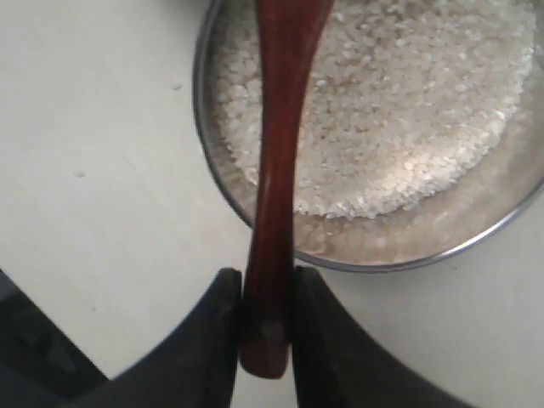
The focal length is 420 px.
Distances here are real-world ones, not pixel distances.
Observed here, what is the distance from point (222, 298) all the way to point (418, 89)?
12.3 cm

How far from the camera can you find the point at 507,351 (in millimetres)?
303

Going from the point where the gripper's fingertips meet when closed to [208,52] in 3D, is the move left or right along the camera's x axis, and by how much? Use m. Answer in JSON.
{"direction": "left", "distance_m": 0.019}

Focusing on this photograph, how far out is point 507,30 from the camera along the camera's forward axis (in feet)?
0.51

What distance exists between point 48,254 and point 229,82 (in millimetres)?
158

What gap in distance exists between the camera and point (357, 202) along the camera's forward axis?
0.612 feet

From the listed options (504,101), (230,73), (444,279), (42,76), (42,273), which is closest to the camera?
(230,73)

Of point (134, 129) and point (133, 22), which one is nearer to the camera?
point (133, 22)

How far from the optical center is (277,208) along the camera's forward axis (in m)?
0.10

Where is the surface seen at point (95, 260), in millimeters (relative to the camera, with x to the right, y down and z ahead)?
(-100, 42, 240)

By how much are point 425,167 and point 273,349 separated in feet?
0.36

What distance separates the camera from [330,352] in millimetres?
75

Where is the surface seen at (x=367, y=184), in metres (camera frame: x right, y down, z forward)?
(0.042, -0.001, 0.183)

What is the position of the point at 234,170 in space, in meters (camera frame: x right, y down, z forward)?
(-0.015, -0.006, 0.169)

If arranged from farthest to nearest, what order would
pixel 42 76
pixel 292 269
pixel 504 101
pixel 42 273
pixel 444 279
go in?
pixel 444 279, pixel 42 273, pixel 42 76, pixel 504 101, pixel 292 269

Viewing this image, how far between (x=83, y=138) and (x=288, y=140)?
14.5 cm

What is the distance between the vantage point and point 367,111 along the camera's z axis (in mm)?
176

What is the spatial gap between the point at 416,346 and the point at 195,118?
0.789 feet

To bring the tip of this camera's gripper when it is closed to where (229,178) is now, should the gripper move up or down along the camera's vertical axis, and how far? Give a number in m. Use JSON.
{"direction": "up", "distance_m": 0.035}

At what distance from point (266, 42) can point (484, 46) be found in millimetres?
109

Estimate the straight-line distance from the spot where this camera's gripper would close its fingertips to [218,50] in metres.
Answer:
0.08

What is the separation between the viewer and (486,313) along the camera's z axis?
11.19 inches

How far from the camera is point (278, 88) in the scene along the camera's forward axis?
0.306 feet

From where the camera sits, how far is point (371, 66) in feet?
0.56

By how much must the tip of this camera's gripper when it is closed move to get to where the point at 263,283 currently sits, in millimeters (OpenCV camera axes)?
(-1, -7, -14)

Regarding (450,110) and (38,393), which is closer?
(450,110)

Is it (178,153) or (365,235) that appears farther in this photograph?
(178,153)
